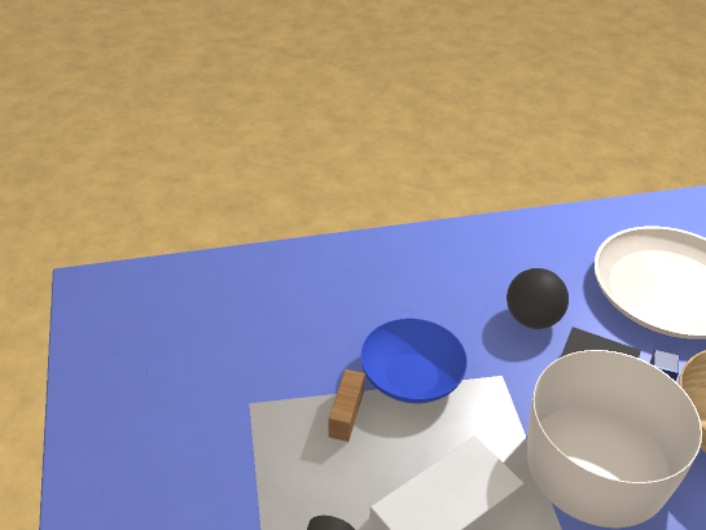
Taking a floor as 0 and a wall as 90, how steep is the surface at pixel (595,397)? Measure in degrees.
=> 83
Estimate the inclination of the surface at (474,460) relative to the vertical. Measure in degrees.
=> 90
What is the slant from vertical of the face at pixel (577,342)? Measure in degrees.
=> 90
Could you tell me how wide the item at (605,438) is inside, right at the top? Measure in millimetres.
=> 156
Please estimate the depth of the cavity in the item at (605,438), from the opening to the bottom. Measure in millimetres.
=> 83
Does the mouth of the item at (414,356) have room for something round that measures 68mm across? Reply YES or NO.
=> YES
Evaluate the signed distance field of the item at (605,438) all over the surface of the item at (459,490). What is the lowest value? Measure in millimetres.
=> 18
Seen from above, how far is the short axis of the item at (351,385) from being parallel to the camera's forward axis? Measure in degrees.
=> 76
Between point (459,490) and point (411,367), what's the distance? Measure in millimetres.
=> 174
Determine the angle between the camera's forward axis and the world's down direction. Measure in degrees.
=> 47
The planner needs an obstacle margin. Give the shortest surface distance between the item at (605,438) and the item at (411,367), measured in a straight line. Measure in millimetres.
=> 82
